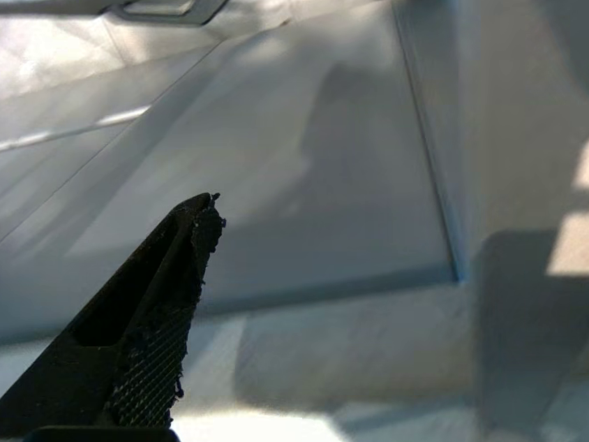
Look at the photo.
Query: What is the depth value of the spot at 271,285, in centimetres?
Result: 20.9
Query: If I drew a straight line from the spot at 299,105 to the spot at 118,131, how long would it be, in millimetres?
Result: 212
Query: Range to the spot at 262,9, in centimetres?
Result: 82.7
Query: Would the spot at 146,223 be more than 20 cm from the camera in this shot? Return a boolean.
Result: True
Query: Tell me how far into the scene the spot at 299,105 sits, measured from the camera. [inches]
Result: 16.0
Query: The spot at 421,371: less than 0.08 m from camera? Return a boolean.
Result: False
